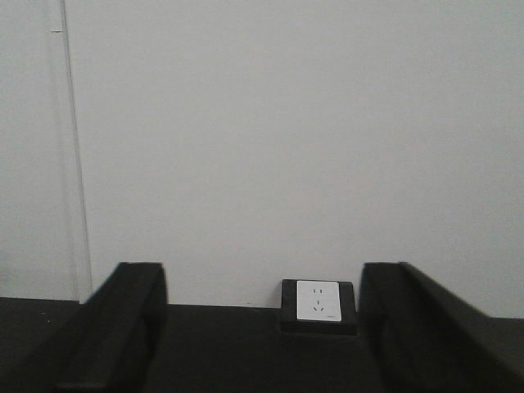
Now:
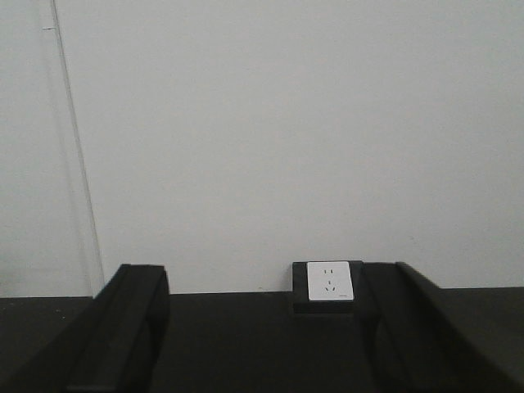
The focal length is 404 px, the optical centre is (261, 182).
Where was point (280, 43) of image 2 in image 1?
[285, 63]
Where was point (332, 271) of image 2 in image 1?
[321, 291]
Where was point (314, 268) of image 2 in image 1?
[304, 287]
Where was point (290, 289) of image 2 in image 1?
[278, 306]
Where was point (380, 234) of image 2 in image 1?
[371, 257]
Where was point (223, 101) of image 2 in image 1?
[224, 115]
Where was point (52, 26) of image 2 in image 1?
[61, 29]
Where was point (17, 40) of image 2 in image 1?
[24, 41]
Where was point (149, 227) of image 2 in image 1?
[142, 234]
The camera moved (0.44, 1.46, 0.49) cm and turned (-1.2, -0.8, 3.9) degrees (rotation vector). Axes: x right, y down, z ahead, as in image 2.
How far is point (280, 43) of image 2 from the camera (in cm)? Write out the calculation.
Match in image 1: (285, 63)
Lens distortion: small
Without the rotation = (285, 63) rotated by (1.2, 0.8, -3.9) degrees = (282, 52)
Parallax in y = 52 - 43 = 9 px, too small to triangulate
Estimated depth ≈ 75.4 cm
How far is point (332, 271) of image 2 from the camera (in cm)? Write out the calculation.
Match in image 1: (321, 291)
Lens distortion: small
Without the rotation = (321, 291) rotated by (1.2, 0.8, -3.9) degrees = (333, 278)
Parallax in y = 278 - 271 = 7 px, too small to triangulate
Estimated depth ≈ 79.8 cm
